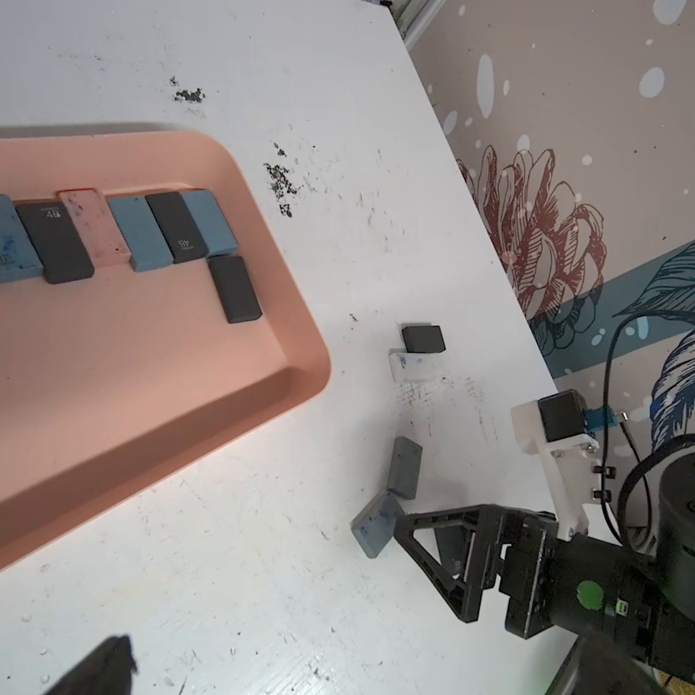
> If you read the photo like a line of English text, does the blue-stained grey eraser @ (221, 244) come before or after the middle? Format: JSON
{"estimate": "before"}
> With zero at the image's left edge, would a horizontal ruler reading at the blue eraser @ (5, 246) exceed one at the blue-stained grey eraser @ (221, 244)? Format: JSON
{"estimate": "no"}
> To get the blue eraser @ (5, 246) farther from the gripper, should someone slide it left or right in the camera image? Format: JSON
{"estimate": "left"}
